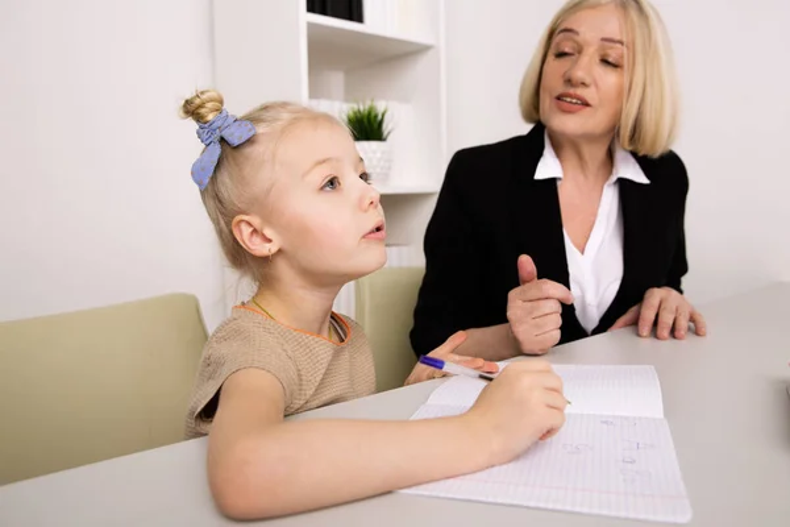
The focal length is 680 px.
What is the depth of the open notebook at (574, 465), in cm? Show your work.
Edge pixels: (412, 417), (672, 443)
Physical size: about 22.6 cm
Size in the image = sqrt((672 - 412)^2 + (443 - 417)^2) = 261 px
Distance = focal length * physical size / size in the image = 680 * 22.6 / 261 = 58.9 cm
